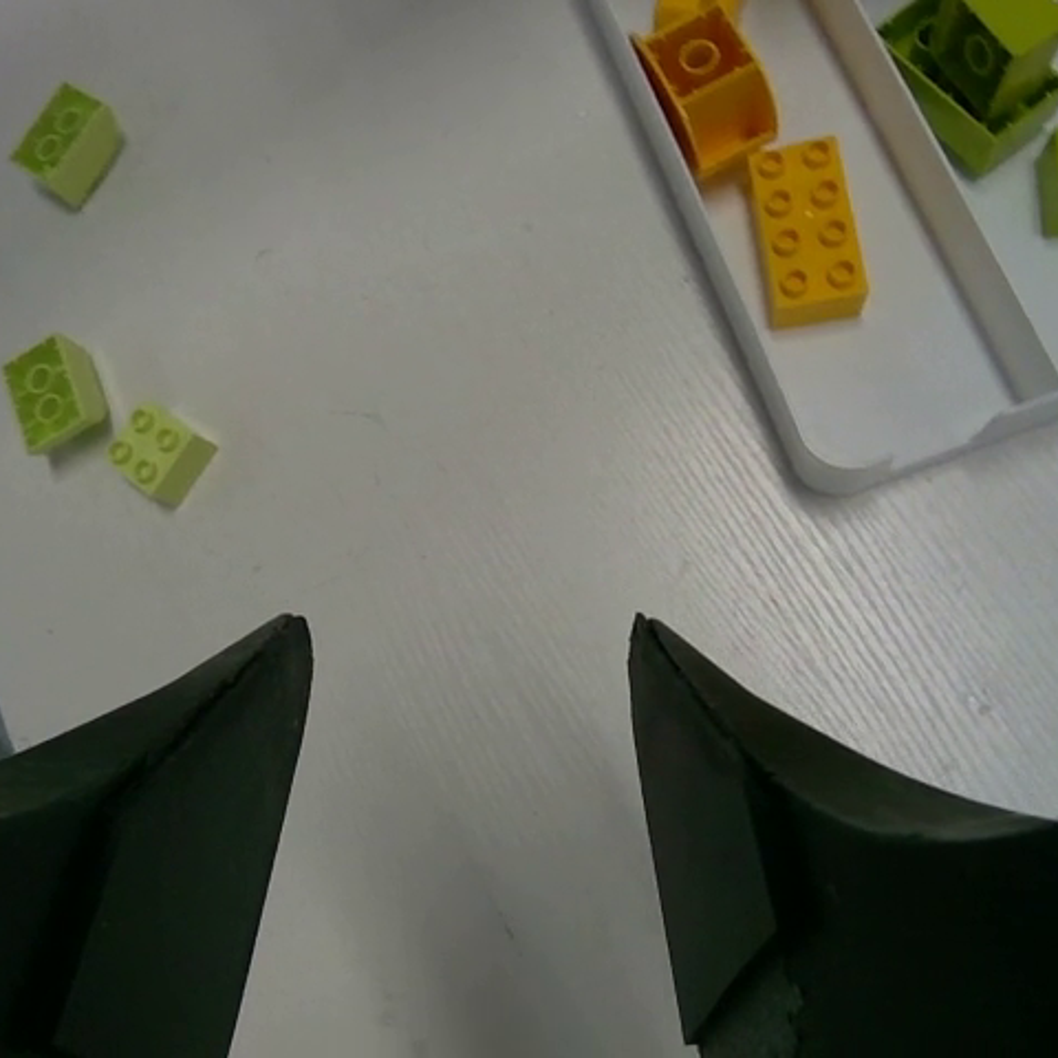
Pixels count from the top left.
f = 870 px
If the image centre were the origin and the x-axis pointed left, would the green lego @ (71,144)'s x value be positive or negative?
(A) negative (B) positive
=> B
Suppose the tray @ (997,329) gets flicked horizontally so it leaves the picture as soon as possible. Does it go right or left?
(A) left (B) right
=> B
